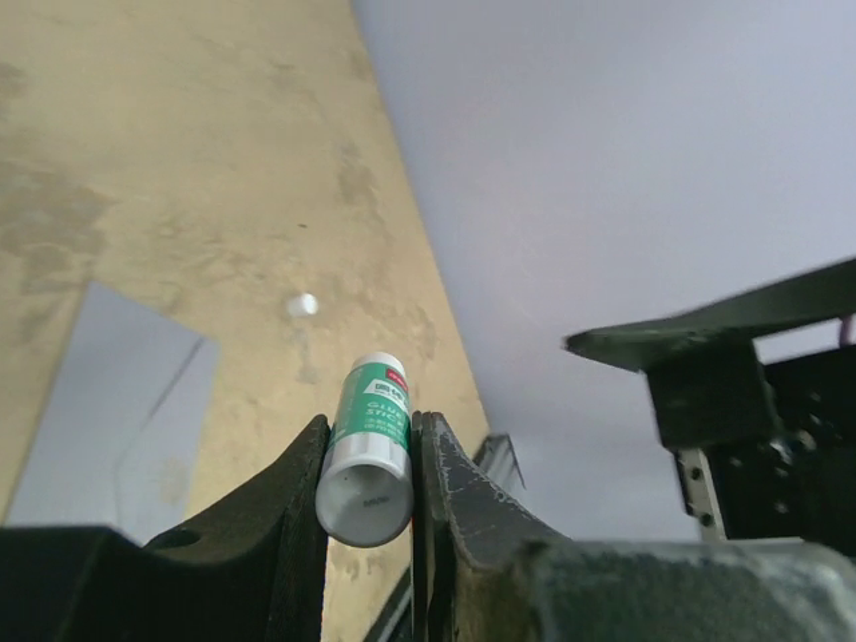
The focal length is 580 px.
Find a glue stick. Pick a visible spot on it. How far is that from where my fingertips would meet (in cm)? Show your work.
Where the fingertips would meet: pixel (381, 420), depth ≈ 14.8 cm
Glue stick: pixel (363, 502), depth ≈ 11.1 cm
Forward = object depth - fingertip depth = 11.1 - 14.8 = -3.7 cm
Right of the fingertips ≈ -0.2 cm
Down from the fingertips ≈ 1.0 cm
Straight-line distance = √(forward² + right² + down²) = √((-3.7)² + (-0.2)² + 1.0²) = 3.8 cm
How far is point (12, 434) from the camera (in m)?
0.313
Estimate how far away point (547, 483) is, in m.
0.932
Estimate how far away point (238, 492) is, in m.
0.090
